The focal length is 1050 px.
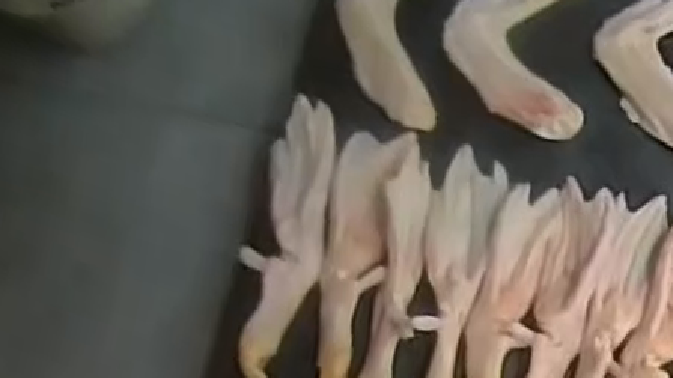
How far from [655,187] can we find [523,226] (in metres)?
0.081

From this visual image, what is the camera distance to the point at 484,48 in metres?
0.616

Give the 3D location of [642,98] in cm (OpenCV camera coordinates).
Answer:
(17.7, -5.2, 60.3)

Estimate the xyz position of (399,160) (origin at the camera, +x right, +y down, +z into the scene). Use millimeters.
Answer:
(36, -16, 595)

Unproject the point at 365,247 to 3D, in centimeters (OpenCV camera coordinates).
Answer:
(1.6, 3.2, 57.6)

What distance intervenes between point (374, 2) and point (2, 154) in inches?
10.94

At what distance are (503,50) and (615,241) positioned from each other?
13.1 cm

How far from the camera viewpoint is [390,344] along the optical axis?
0.564 metres

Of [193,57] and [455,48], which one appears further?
[193,57]

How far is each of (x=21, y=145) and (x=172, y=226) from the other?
0.135m

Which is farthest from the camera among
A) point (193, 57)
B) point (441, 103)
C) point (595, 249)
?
point (193, 57)

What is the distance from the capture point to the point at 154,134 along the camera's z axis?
0.667 metres

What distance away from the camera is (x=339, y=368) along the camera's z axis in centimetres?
55.7

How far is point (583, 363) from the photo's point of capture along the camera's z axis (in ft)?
1.808

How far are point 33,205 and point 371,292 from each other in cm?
26.4

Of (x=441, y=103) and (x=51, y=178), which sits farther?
(x=51, y=178)

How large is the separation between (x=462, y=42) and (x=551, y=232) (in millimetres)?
125

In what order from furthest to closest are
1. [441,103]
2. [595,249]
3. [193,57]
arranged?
[193,57] > [441,103] > [595,249]

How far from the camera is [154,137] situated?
26.25 inches

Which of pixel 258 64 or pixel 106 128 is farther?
pixel 258 64

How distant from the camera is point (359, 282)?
1.871 ft

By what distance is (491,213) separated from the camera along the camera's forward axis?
0.594 metres

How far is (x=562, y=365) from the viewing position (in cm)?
54.9
